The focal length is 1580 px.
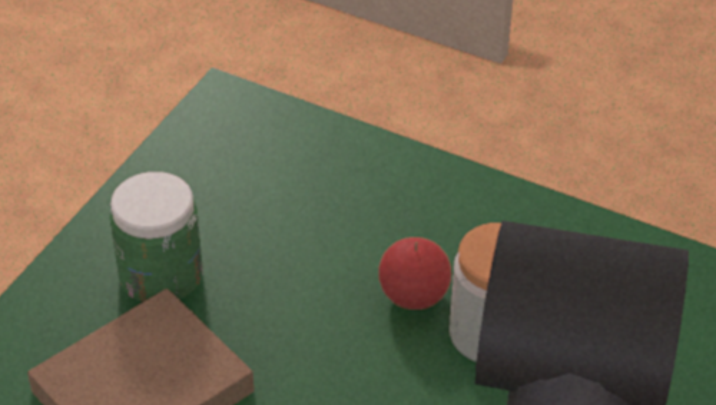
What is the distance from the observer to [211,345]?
55.42 inches

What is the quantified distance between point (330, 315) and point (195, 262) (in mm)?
135

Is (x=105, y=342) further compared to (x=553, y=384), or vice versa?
(x=105, y=342)

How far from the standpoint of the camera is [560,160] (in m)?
2.888

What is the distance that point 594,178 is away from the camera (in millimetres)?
2856

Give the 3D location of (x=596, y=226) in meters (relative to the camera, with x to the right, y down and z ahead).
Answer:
(0.233, 0.024, 1.557)

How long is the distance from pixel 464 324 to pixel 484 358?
51.5cm

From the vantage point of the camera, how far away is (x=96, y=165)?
287.4 cm

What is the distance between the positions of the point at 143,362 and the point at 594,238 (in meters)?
0.594

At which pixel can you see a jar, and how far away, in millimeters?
(156, 236), 1415 millimeters

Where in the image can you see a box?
[141, 384]

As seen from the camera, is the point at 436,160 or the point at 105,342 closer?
the point at 105,342

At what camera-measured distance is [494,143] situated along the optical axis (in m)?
2.920

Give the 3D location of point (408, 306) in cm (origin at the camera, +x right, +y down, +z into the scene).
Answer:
(4.7, 9.6, 145.6)

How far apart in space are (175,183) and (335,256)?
181mm

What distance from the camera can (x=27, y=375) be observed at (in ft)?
4.655

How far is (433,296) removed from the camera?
1.448m

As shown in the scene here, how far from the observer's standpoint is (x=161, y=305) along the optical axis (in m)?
1.441
